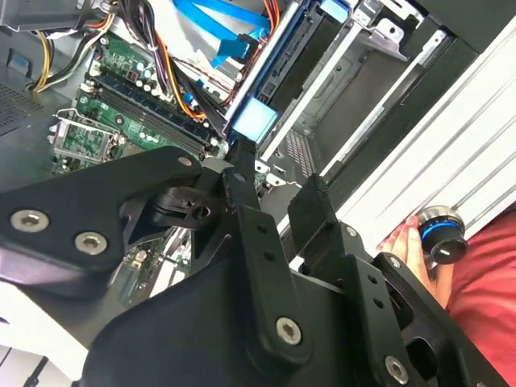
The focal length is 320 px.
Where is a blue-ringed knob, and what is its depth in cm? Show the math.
Position in the image: (439, 234)
Edges: (439, 204), (445, 264)
Size in the image = sqrt((445 - 439)^2 + (264 - 204)^2) = 60 px
Actual size: about 7.8 cm
Depth = focal length * actual size / size in the image = 320 * 7.8 / 60 = 41.6 cm
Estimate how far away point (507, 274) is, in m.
0.531
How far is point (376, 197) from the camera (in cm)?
43.2
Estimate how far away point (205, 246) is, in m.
0.106
